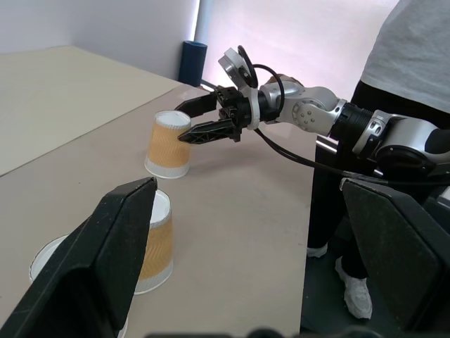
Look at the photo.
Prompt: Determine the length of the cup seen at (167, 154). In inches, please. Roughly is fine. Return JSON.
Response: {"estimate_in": 4}

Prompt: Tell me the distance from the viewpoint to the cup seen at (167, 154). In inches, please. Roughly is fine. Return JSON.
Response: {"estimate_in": 16}

